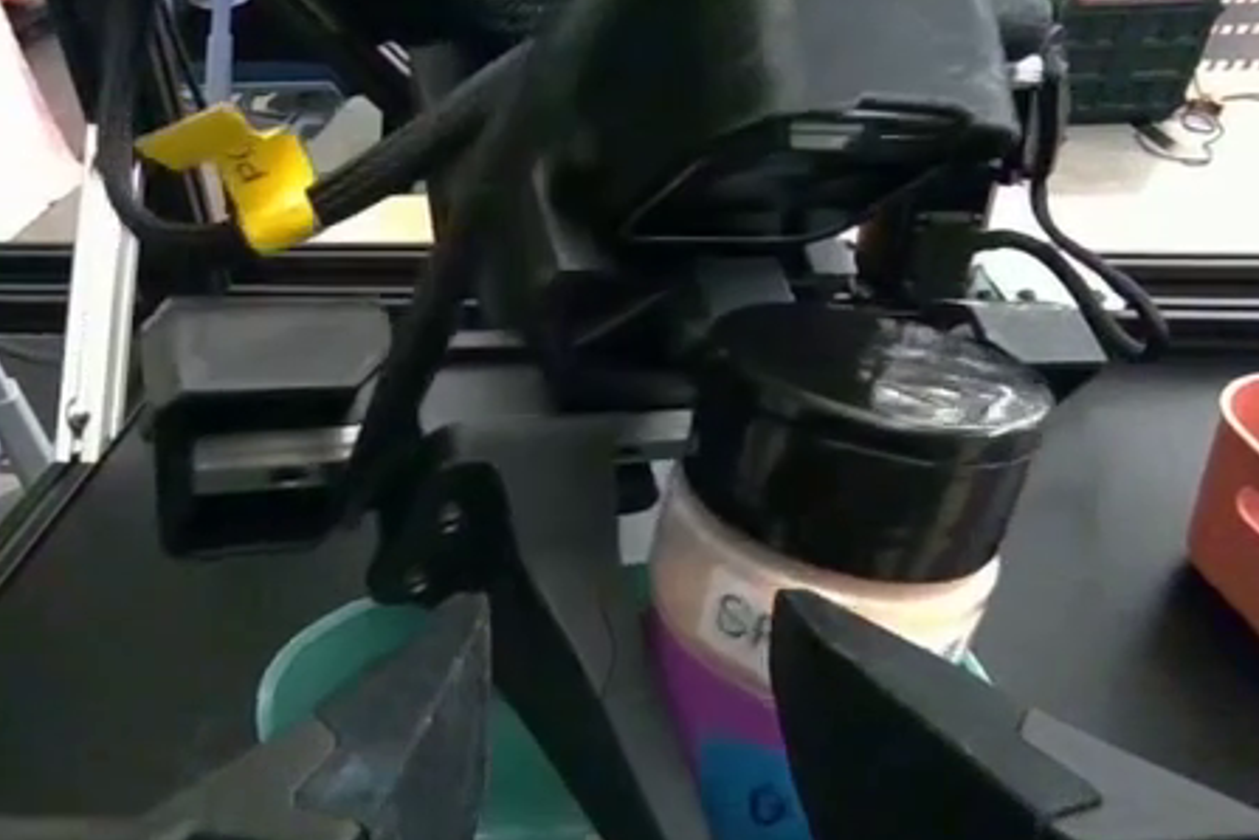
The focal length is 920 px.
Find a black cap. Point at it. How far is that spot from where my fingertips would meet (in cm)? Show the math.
Where the fingertips would meet: at (625, 642), depth ≈ 10.9 cm
Black cap: at (866, 415), depth ≈ 10.7 cm
Forward = object depth - fingertip depth = 10.7 - 10.9 = -0.2 cm
Right of the fingertips ≈ 2.8 cm
Down from the fingertips ≈ -2.7 cm
Distance = √(forward² + right² + down²) = √((-0.2)² + 2.8² + (-2.7)²) = 3.9 cm
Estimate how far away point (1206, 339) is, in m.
0.416
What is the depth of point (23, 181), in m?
2.631
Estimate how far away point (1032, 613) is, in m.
0.296
